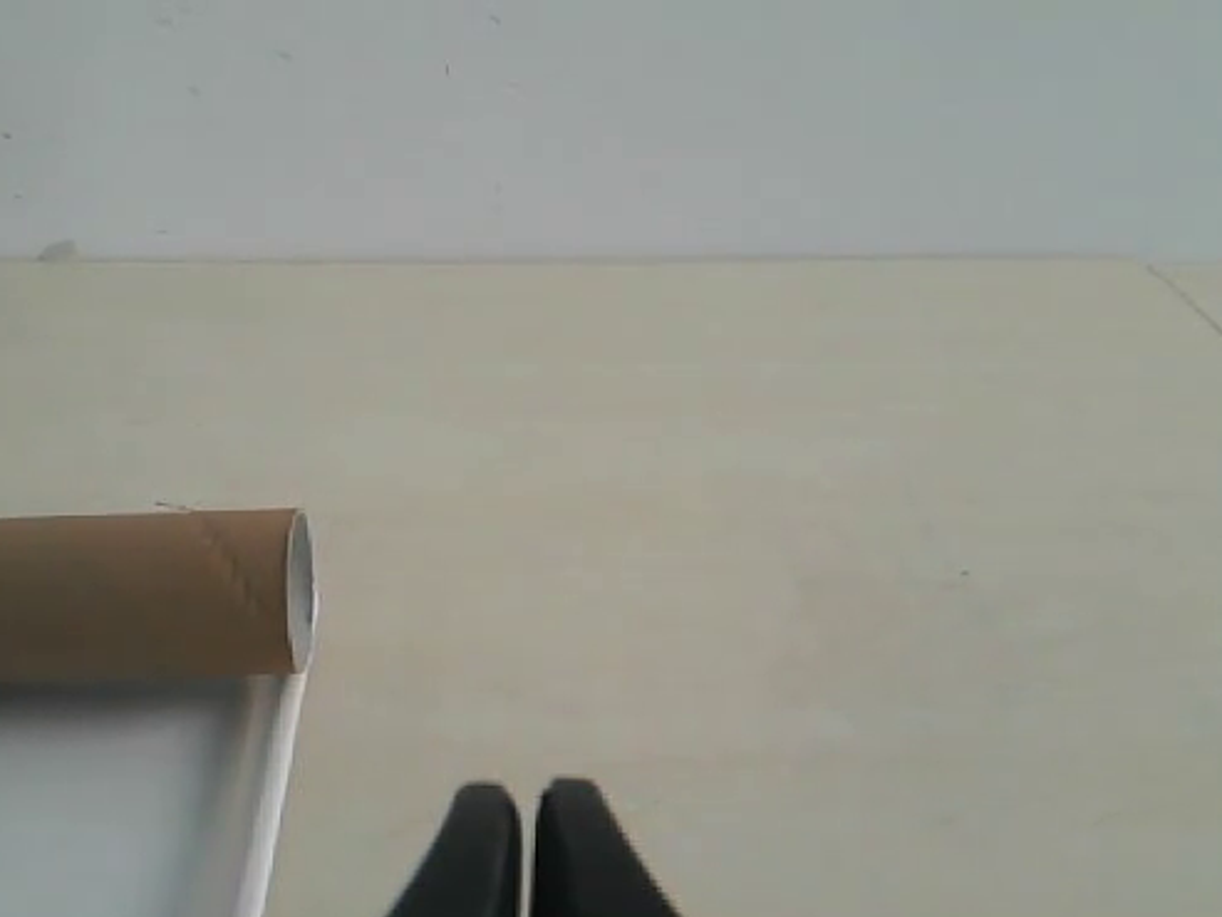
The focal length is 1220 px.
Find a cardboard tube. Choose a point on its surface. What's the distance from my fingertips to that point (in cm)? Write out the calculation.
Where the fingertips would meet: at (533, 869), depth ≈ 12.0 cm
Cardboard tube: at (159, 596), depth ≈ 34.5 cm
Ahead = object depth − fingertip depth = 34.5 − 12.0 = 22.5 cm
Right of the fingertips ≈ -10.6 cm
Down from the fingertips ≈ -1.8 cm
Total distance = √(ahead² + right² + down²) = √(22.5² + (-10.6)² + (-1.8)²) = 24.9 cm
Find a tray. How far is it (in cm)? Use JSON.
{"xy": [11, 881], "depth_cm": 32.9}
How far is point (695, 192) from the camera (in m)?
0.642
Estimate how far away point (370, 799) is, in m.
0.352
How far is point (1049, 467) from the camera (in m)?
0.504
